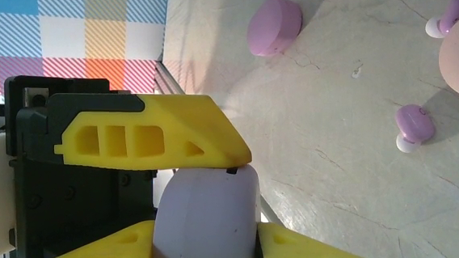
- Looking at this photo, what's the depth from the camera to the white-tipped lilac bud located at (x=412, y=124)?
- 17 cm
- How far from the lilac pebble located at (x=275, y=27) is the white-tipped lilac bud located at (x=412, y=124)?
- 14 cm
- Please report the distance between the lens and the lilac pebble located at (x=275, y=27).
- 27 cm
